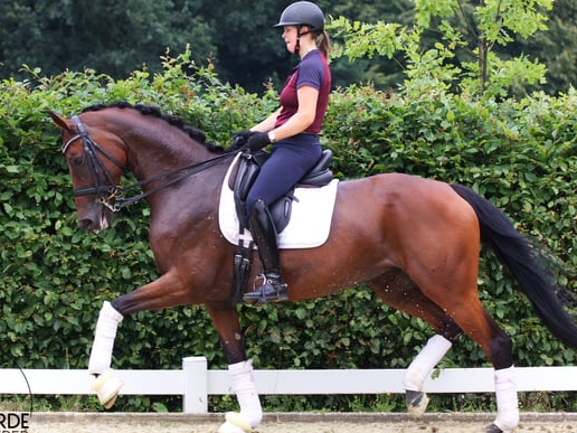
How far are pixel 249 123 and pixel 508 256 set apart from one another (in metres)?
2.74

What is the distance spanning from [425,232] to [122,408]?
12.0 ft

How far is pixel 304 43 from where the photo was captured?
12791 mm

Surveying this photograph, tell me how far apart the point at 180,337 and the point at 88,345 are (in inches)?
29.6

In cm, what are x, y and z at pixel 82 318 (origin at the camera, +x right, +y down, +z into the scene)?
(-165, 81, 1482)

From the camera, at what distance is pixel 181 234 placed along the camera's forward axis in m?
12.9

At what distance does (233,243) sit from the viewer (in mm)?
12743

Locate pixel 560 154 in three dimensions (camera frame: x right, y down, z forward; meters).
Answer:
(2.22, -0.50, 15.09)

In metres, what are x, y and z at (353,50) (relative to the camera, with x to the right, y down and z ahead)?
(0.86, -2.19, 24.47)

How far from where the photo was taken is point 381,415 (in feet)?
47.6

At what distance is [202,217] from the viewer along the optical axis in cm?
1291

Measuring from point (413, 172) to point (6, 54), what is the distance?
46.7 meters

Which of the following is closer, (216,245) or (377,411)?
(216,245)

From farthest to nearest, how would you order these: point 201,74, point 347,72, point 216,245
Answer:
point 347,72 > point 201,74 > point 216,245

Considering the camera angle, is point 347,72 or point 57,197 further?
point 347,72

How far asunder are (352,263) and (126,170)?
1860mm

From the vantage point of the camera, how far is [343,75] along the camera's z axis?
6266cm

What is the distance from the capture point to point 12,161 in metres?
14.6

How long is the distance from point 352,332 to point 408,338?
0.49m

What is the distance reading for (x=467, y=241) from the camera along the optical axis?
12778mm

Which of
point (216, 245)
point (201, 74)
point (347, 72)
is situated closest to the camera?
point (216, 245)

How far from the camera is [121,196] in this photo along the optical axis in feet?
43.6

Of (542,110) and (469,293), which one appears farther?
(542,110)
